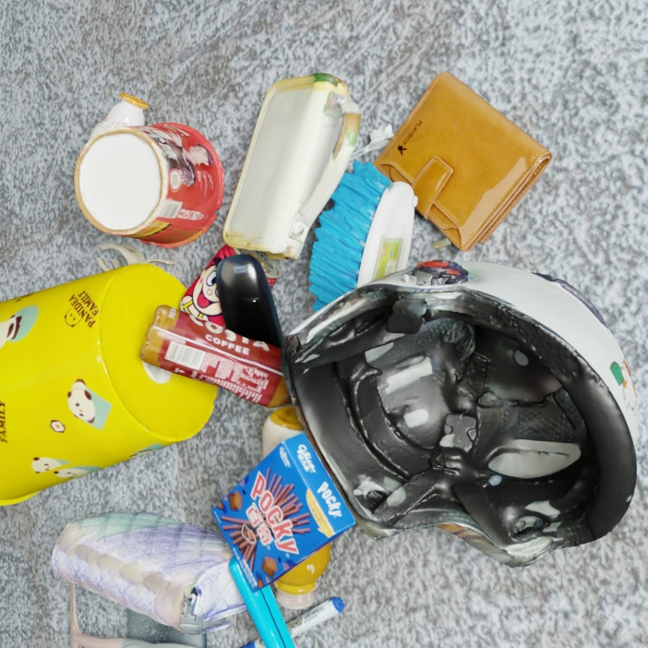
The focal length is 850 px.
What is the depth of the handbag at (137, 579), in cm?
85.4
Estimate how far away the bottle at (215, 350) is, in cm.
79.7
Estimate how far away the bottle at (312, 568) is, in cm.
78.4
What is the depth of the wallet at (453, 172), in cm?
73.4
